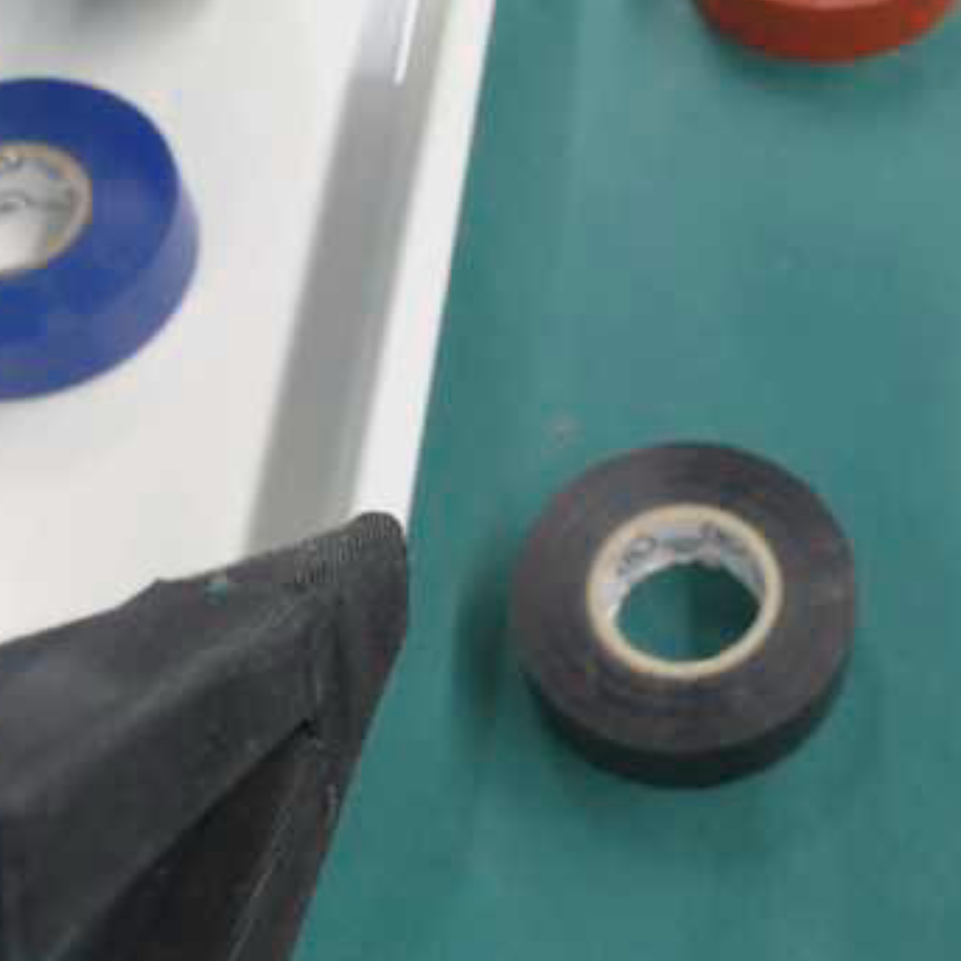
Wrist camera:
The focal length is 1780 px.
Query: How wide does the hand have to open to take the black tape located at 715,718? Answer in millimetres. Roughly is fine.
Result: 64 millimetres
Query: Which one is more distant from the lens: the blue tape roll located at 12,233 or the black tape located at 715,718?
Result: the blue tape roll
